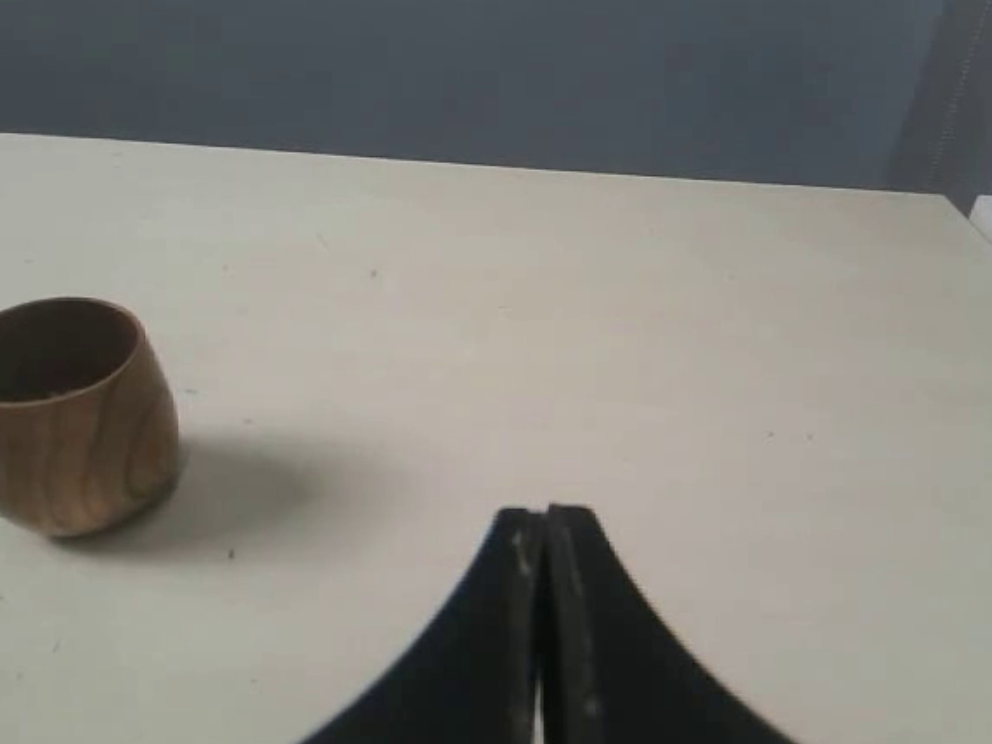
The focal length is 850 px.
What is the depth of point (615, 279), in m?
0.55
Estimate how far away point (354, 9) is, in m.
0.84
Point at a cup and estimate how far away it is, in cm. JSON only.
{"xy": [90, 440], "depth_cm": 30.9}
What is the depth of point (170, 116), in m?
0.89
